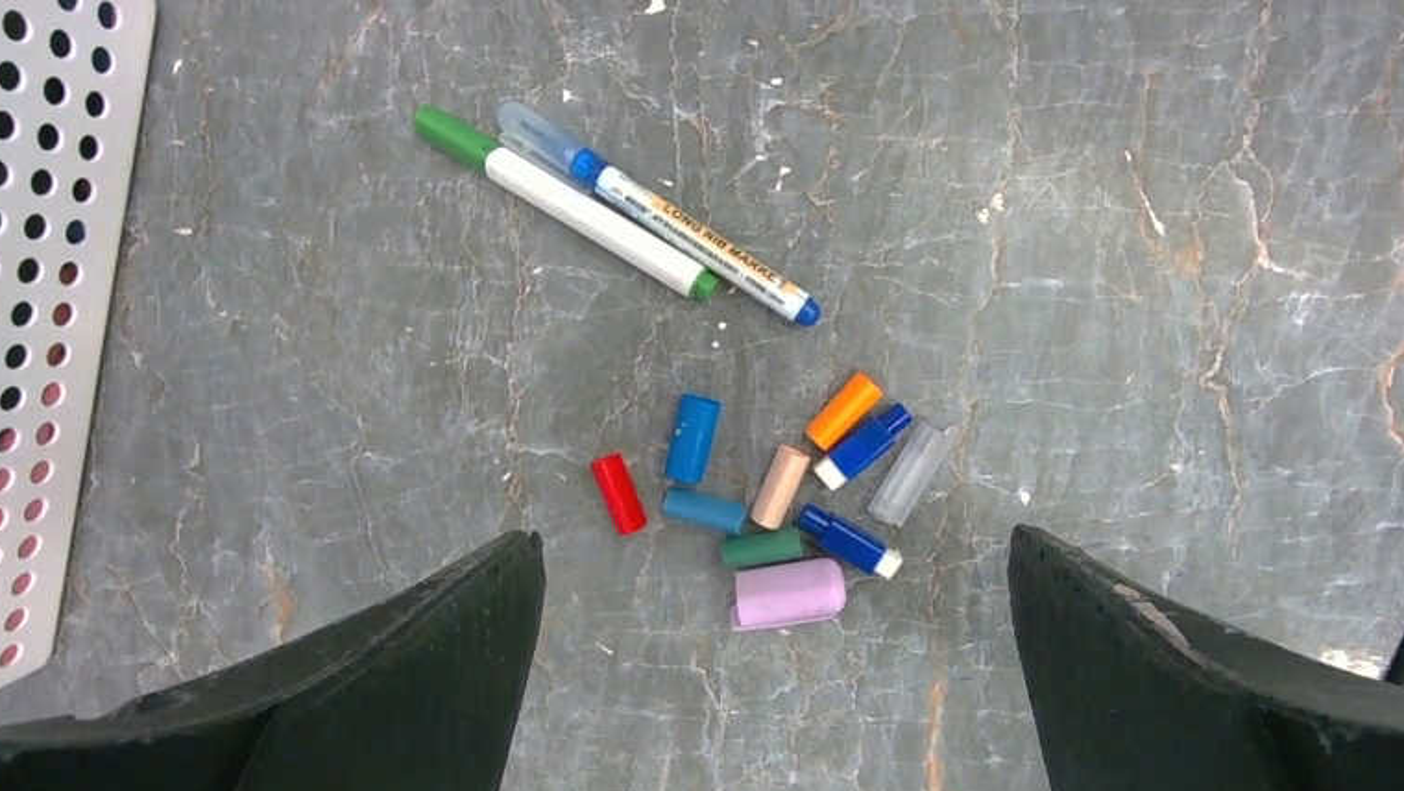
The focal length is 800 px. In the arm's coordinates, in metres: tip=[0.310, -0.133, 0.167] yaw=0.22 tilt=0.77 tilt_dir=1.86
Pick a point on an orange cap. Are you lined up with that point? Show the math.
Orange cap: at (859, 392)
Spot straight below the gripper: (805, 446)
Offset right in the picture ~ 0.021 m
Offset up in the picture ~ 0.020 m
Picture right, in the arm's axes = (cos(yaw), sin(yaw)) = (cos(0.22), sin(0.22)) = (0.976, 0.218)
Picture up, in the arm's axes = (-sin(yaw), cos(yaw)) = (-0.218, 0.976)
Move = offset right * picture right + offset up * picture up = 0.021 * (0.976, 0.218) + 0.020 * (-0.218, 0.976) = (0.016, 0.024) m
New position = tip + move = (0.310, -0.133) + (0.016, 0.024) = (0.326, -0.109) m
Length of the move = sqrt(0.016**2 + 0.024**2) = 0.029 m
Lined up (within 0.02 m)? 0.029 >= 0.02, so no
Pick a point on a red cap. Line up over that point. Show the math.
Red cap: at (610, 472)
Spot straight below the gripper: (805, 446)
Offset right in the picture ~ -0.073 m
Offset up in the picture ~ -0.008 m
Picture right, in the arm's axes = (cos(yaw), sin(yaw)) = (cos(0.22), sin(0.22)) = (0.976, 0.218)
Picture up, in the arm's axes = (-sin(yaw), cos(yaw)) = (-0.218, 0.976)
Move = offset right * picture right + offset up * picture up = -0.073 * (0.976, 0.218) + (-0.008) * (-0.218, 0.976) = (-0.070, -0.024) m
New position = tip + move = (0.310, -0.133) + (-0.070, -0.024) = (0.240, -0.157) m
Length of the move = sqrt((-0.070)**2 + (-0.024)**2) = 0.074 m
Already lined up (within 0.02 m)? 0.074 >= 0.02, so no
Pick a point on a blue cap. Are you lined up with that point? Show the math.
Blue cap: at (697, 407)
Spot straight below the gripper: (805, 446)
Offset right in the picture ~ -0.038 m
Offset up in the picture ~ 0.016 m
Picture right, in the arm's axes = (cos(yaw), sin(yaw)) = (cos(0.22), sin(0.22)) = (0.976, 0.218)
Picture up, in the arm's axes = (-sin(yaw), cos(yaw)) = (-0.218, 0.976)
Move = offset right * picture right + offset up * picture up = -0.038 * (0.976, 0.218) + 0.016 * (-0.218, 0.976) = (-0.041, 0.007) m
New position = tip + move = (0.310, -0.133) + (-0.041, 0.007) = (0.269, -0.126) m
Length of the move = sqrt((-0.041)**2 + 0.007**2) = 0.042 m
Lined up (within 0.02 m)? 0.042 >= 0.02, so no
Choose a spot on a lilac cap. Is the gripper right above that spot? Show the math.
Lilac cap: at (789, 592)
Spot straight below the gripper: (805, 446)
Offset right in the picture ~ -0.005 m
Offset up in the picture ~ -0.052 m
Picture right, in the arm's axes = (cos(yaw), sin(yaw)) = (cos(0.22), sin(0.22)) = (0.976, 0.218)
Picture up, in the arm's axes = (-sin(yaw), cos(yaw)) = (-0.218, 0.976)
Move = offset right * picture right + offset up * picture up = -0.005 * (0.976, 0.218) + (-0.052) * (-0.218, 0.976) = (0.006, -0.052) m
New position = tip + move = (0.310, -0.133) + (0.006, -0.052) = (0.316, -0.185) m
Length of the move = sqrt(0.006**2 + (-0.052)**2) = 0.052 m
Lined up (within 0.02 m)? 0.052 >= 0.02, so no
